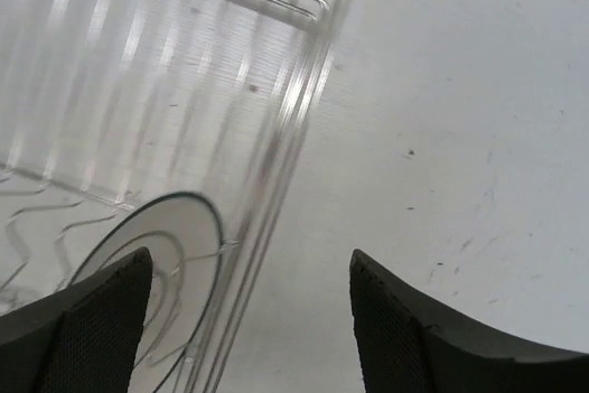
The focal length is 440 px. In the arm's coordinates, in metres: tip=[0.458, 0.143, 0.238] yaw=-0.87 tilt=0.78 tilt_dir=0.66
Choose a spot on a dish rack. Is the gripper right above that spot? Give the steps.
Dish rack: pixel (96, 74)
Going straight down, the gripper lands at: (249, 199)
Offset right in the picture ≈ -0.127 m
Offset up in the picture ≈ 0.104 m
Picture right, in the arm's axes = (cos(yaw), sin(yaw)) = (cos(-0.87), sin(-0.87)) = (0.645, -0.764)
Picture up, in the arm's axes = (-sin(yaw), cos(yaw)) = (0.764, 0.645)
Move = offset right × picture right + offset up × picture up = -0.127 × (0.645, -0.764) + 0.104 × (0.764, 0.645) = (-0.002, 0.164) m
Target = tip + move = (0.458, 0.143) + (-0.002, 0.164) = (0.456, 0.307) m
Length of the move = √((-0.002)² + 0.164²) = 0.164 m
Lined up (within 0.02 m)? 0.164 ≥ 0.02, so no
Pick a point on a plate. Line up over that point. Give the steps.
Plate: pixel (179, 227)
Going straight down, the gripper lands at: (249, 199)
Offset right in the picture ≈ -0.060 m
Offset up in the picture ≈ -0.024 m
Picture right, in the arm's axes = (cos(yaw), sin(yaw)) = (cos(-0.87), sin(-0.87)) = (0.645, -0.764)
Picture up, in the arm's axes = (-sin(yaw), cos(yaw)) = (0.764, 0.645)
Move = offset right × picture right + offset up × picture up = -0.060 × (0.645, -0.764) + (-0.024) × (0.764, 0.645) = (-0.057, 0.030) m
Target = tip + move = (0.458, 0.143) + (-0.057, 0.030) = (0.401, 0.173) m
Length of the move = √((-0.057)² + 0.030²) = 0.064 m
Already lined up (within 0.02 m)? 0.064 ≥ 0.02, so no
